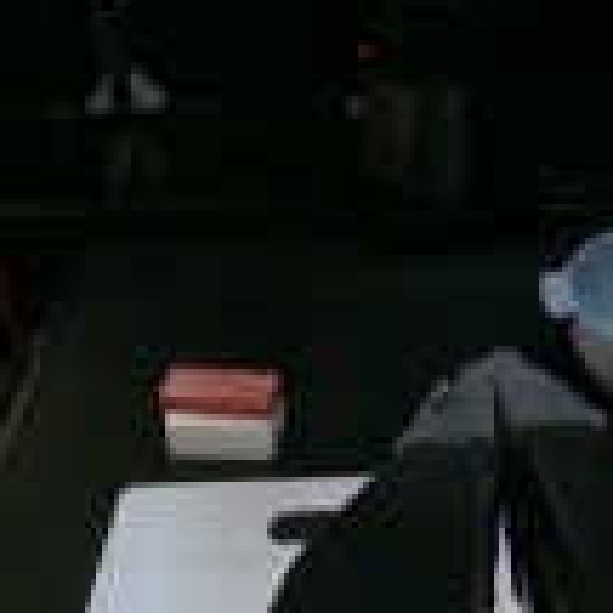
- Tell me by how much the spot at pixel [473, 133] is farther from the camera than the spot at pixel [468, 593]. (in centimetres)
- 61.3 centimetres
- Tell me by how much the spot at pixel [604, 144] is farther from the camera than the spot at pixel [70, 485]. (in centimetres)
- 26.0 centimetres
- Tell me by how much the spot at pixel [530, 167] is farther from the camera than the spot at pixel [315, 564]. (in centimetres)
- 69.9 centimetres
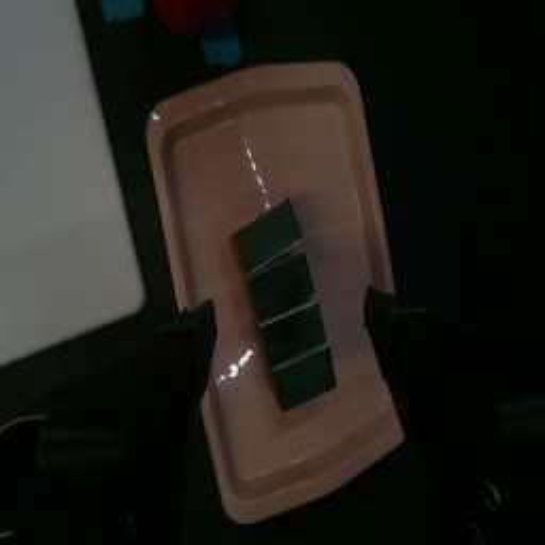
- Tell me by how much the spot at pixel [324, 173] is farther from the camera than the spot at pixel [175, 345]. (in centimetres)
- 14.9 centimetres
